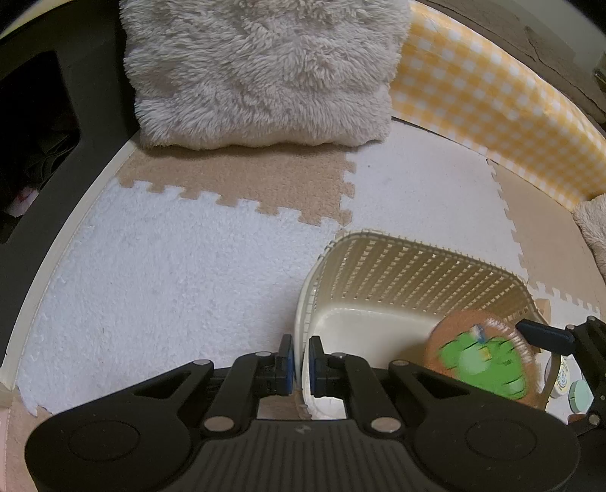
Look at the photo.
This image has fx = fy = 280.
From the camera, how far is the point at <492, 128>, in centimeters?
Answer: about 38.5 centimeters
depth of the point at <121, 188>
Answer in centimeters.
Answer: about 29.0 centimeters
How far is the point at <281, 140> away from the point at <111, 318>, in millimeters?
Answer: about 285 millimeters
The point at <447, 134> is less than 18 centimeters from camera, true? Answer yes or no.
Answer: no
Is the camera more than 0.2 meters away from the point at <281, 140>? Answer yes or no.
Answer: yes
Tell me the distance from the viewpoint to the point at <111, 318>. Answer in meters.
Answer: about 0.218 meters
